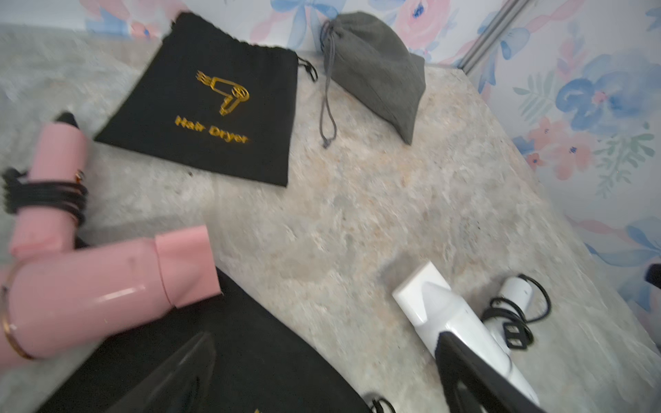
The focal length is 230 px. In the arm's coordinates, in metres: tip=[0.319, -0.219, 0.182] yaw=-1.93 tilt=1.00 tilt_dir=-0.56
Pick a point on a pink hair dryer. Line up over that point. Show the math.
Pink hair dryer: at (74, 297)
Going straight down, the gripper lands at: (277, 343)
Offset right in the picture: about -0.145 m
Offset up in the picture: about 0.026 m
Picture right, in the arm's axes = (cos(yaw), sin(yaw)) = (cos(-1.93), sin(-1.93)) = (-0.352, -0.936)
Picture up, in the arm's axes = (-sin(yaw), cos(yaw)) = (0.936, -0.352)
Move = offset right * picture right + offset up * picture up = -0.145 * (-0.352, -0.936) + 0.026 * (0.936, -0.352) = (0.075, 0.127) m
Goal = tip + move = (0.319, -0.219) + (0.075, 0.127) = (0.394, -0.092) m
Length of the move = sqrt(0.075^2 + 0.127^2) = 0.147 m
Lined up before the move (within 0.02 m)? 0.147 >= 0.02, so no
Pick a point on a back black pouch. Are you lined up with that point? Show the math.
Back black pouch: at (205, 114)
Going straight down, the gripper lands at: (277, 343)
Offset right in the picture: about -0.124 m
Offset up in the picture: about 0.258 m
Picture right, in the arm's axes = (cos(yaw), sin(yaw)) = (cos(-1.93), sin(-1.93)) = (-0.352, -0.936)
Picture up, in the arm's axes = (-sin(yaw), cos(yaw)) = (0.936, -0.352)
Move = offset right * picture right + offset up * picture up = -0.124 * (-0.352, -0.936) + 0.258 * (0.936, -0.352) = (0.285, 0.025) m
Goal = tip + move = (0.319, -0.219) + (0.285, 0.025) = (0.604, -0.194) m
Length of the move = sqrt(0.285^2 + 0.025^2) = 0.286 m
Lined up (within 0.02 m)? 0.286 >= 0.02, so no
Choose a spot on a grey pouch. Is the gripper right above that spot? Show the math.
Grey pouch: at (370, 63)
Going straight down, the gripper lands at: (277, 343)
Offset right in the picture: about 0.102 m
Offset up in the picture: about 0.366 m
Picture right, in the arm's axes = (cos(yaw), sin(yaw)) = (cos(-1.93), sin(-1.93)) = (-0.352, -0.936)
Picture up, in the arm's axes = (-sin(yaw), cos(yaw)) = (0.936, -0.352)
Move = offset right * picture right + offset up * picture up = 0.102 * (-0.352, -0.936) + 0.366 * (0.936, -0.352) = (0.307, -0.224) m
Goal = tip + move = (0.319, -0.219) + (0.307, -0.224) = (0.626, -0.443) m
Length of the move = sqrt(0.307^2 + (-0.224)^2) = 0.380 m
Lined up (within 0.02 m)? 0.380 >= 0.02, so no
